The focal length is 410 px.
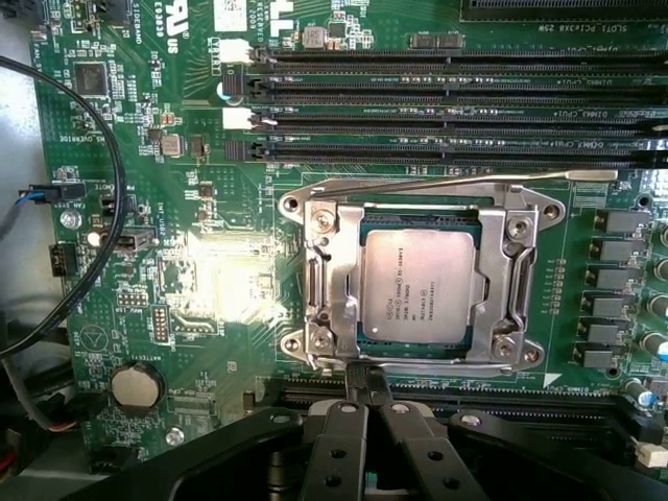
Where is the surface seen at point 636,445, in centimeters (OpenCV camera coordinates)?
(11.0, 6.9, 14.7)

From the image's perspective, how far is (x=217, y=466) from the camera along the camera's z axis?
0.267 ft

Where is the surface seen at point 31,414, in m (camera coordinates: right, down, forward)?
(-0.109, 0.058, 0.147)

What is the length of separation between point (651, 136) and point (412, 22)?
8.8 centimetres

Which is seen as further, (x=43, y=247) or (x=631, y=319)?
(x=43, y=247)

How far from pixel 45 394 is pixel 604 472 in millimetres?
216

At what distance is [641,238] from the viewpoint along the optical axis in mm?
146

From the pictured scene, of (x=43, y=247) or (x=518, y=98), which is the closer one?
(x=518, y=98)

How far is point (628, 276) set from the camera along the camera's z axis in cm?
14.9

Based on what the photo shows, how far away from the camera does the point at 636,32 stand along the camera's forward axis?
0.435ft

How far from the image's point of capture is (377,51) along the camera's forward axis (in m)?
0.138

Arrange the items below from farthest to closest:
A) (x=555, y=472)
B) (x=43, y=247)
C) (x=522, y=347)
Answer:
(x=43, y=247), (x=522, y=347), (x=555, y=472)

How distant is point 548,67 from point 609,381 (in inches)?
4.73

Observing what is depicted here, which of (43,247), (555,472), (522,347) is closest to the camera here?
(555,472)

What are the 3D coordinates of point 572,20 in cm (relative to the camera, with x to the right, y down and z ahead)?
(7.8, -7.7, 13.3)

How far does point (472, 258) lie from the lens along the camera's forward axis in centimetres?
14.5

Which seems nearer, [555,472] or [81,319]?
[555,472]

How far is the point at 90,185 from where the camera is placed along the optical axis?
15.8 centimetres

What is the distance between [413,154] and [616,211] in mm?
72

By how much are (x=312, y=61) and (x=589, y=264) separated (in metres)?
0.123

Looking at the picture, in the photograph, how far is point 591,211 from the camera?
14.6cm

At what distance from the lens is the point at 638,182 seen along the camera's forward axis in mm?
142

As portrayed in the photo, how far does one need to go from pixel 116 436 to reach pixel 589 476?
0.605ft
